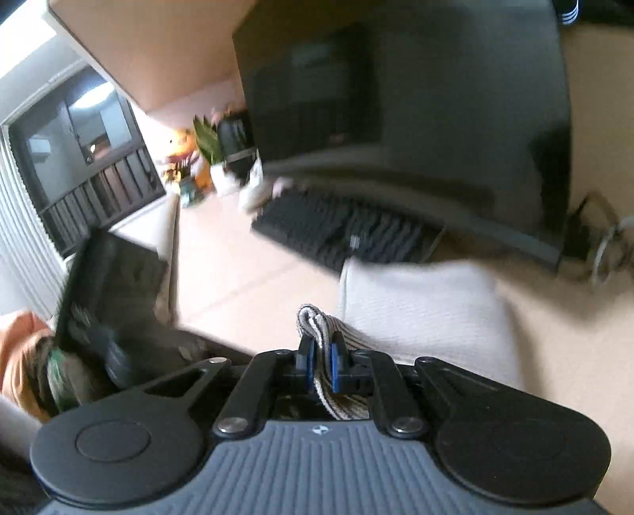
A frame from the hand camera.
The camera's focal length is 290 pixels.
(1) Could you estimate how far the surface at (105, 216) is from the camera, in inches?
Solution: Roughly 102.4 in.
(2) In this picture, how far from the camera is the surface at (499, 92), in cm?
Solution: Roughly 15.4 cm.
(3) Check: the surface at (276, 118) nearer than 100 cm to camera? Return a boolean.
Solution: True
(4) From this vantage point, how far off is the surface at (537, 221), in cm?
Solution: Roughly 17.5 cm.
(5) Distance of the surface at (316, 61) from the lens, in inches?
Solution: Roughly 12.8 in.
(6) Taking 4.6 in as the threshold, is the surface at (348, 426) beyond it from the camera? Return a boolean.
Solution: False
